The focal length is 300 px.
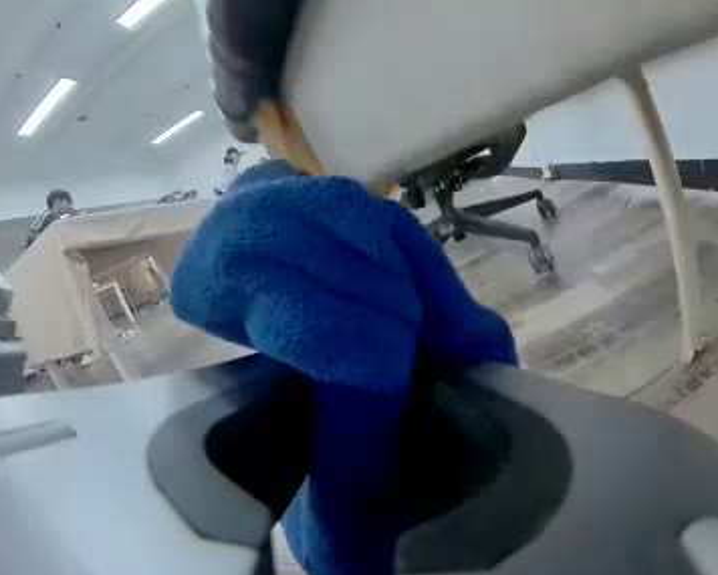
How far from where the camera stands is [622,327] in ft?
1.326

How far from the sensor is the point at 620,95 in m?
0.594

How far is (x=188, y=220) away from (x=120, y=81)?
3708 mm

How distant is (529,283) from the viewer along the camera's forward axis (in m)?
0.668

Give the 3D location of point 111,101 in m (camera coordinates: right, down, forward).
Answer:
(-3.863, -2.559, 3.342)

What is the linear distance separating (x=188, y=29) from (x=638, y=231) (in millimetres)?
4880

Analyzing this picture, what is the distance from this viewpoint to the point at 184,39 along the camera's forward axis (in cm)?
292.4

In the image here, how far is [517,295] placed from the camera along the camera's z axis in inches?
25.98

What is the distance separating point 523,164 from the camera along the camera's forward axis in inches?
59.77

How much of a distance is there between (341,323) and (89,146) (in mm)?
6184

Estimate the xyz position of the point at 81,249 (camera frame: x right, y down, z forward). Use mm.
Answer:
(-1114, -84, 997)

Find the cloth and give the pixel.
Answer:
[329,299]

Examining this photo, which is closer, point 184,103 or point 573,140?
point 573,140

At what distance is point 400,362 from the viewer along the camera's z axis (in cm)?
8.8

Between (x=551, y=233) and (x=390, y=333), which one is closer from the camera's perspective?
(x=390, y=333)

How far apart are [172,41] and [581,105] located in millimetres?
4724

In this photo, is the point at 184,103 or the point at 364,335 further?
the point at 184,103

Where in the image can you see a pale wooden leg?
[289,142]

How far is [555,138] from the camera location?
1066mm
